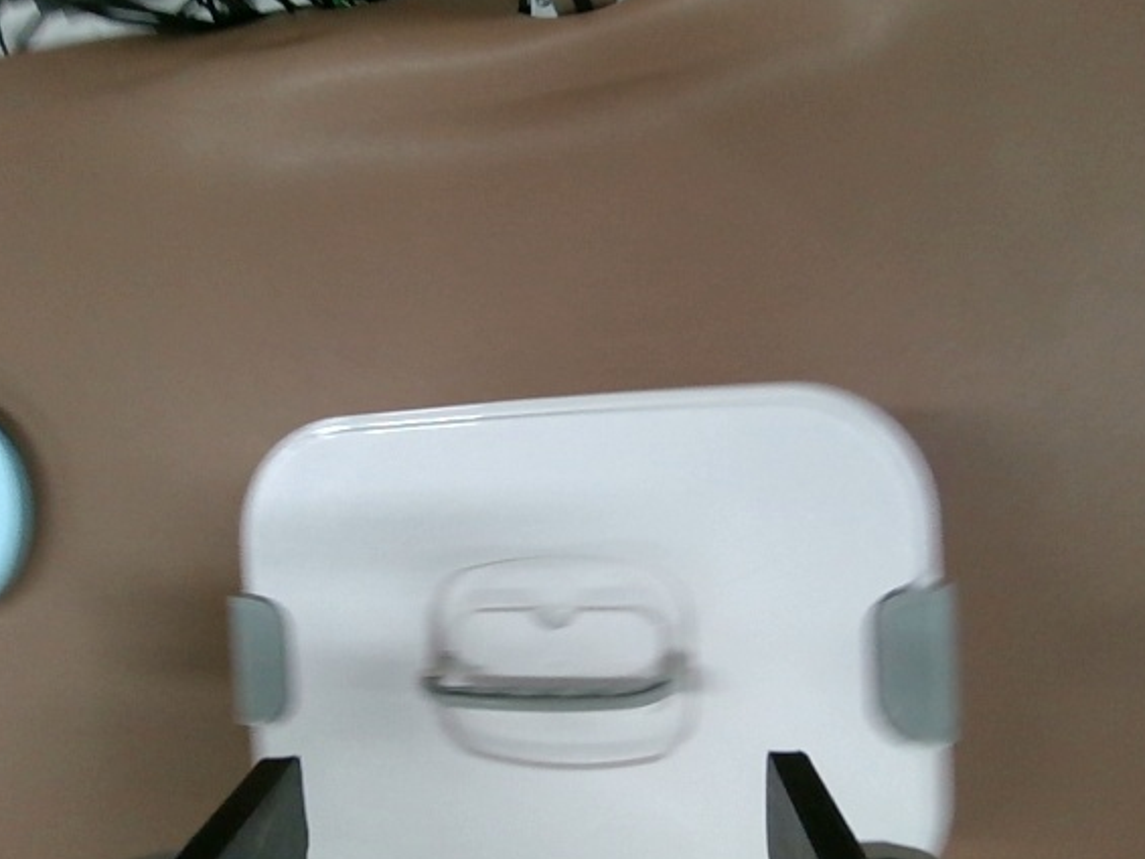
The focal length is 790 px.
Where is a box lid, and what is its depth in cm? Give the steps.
Pixel: (584, 501)
Edge pixels: (236, 670), (956, 651)
Apparent size = √((956 - 236)² + (670 - 651)²) = 720 px
Real size ≈ 33.6 cm
Distance = focal length × real size / apparent size = 790 × 33.6 / 720 = 36.9 cm
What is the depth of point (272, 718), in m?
0.392
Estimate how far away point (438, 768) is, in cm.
37.5
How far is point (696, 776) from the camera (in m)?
0.347
